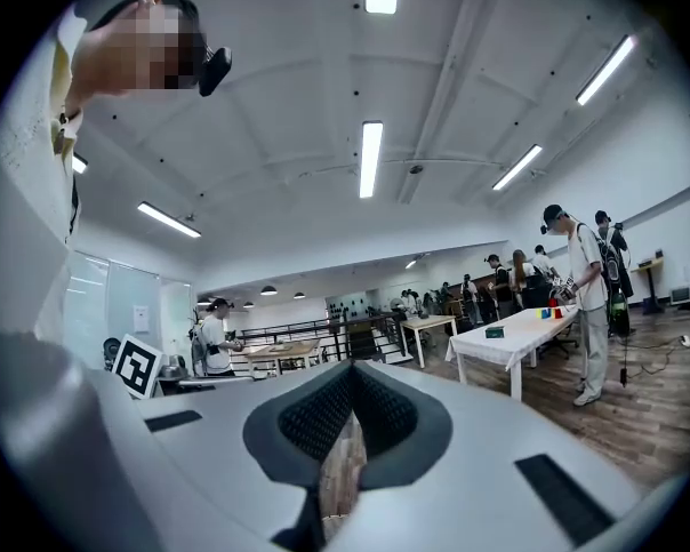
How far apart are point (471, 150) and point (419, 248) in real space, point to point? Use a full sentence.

Point (419, 248) lies at a distance from point (471, 150) of about 256.5 centimeters.

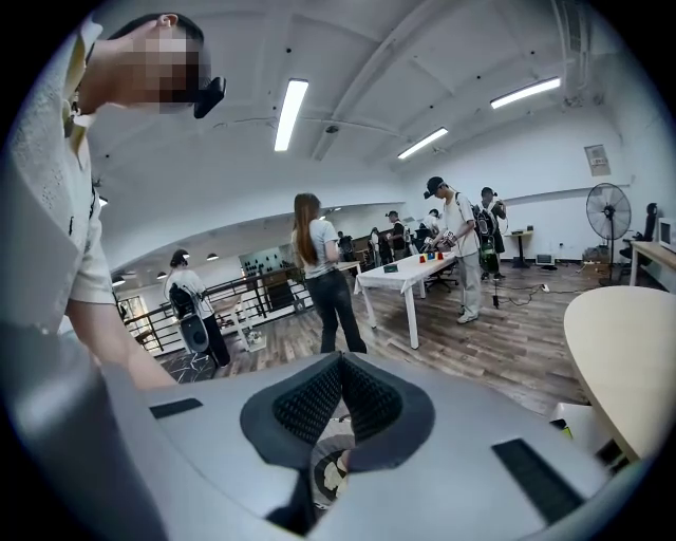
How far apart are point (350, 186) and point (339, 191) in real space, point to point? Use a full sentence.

Point (339, 191) lies at a distance from point (350, 186) of about 44.7 centimeters.

